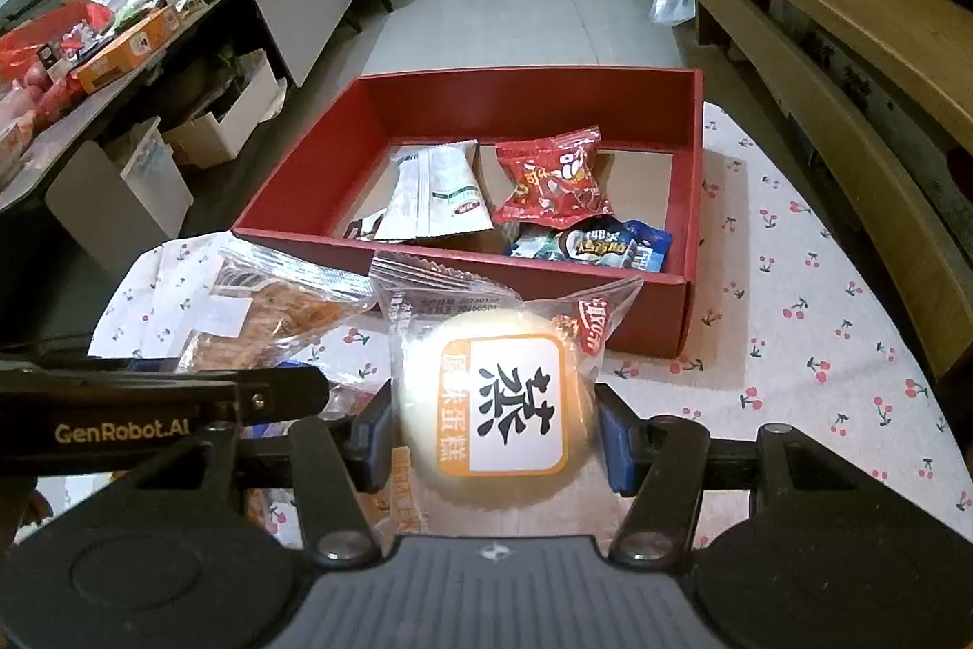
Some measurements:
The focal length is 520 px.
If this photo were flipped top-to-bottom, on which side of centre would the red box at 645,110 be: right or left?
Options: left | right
right
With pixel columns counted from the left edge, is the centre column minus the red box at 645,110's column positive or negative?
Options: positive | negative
negative
